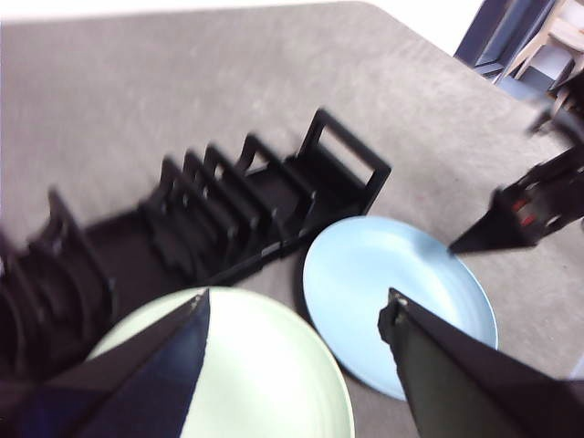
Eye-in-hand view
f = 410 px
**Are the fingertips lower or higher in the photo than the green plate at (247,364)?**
higher

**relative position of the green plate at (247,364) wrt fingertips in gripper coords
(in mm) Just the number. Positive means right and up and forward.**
-42, -162, 166

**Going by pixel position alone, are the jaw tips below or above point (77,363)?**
above

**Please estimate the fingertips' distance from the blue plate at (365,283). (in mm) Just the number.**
314

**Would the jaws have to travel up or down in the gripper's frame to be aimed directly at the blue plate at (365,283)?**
down

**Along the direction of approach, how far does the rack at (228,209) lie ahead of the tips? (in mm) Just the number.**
234

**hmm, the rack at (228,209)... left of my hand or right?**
left

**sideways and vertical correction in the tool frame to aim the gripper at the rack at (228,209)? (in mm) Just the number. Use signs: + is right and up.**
-63, -49

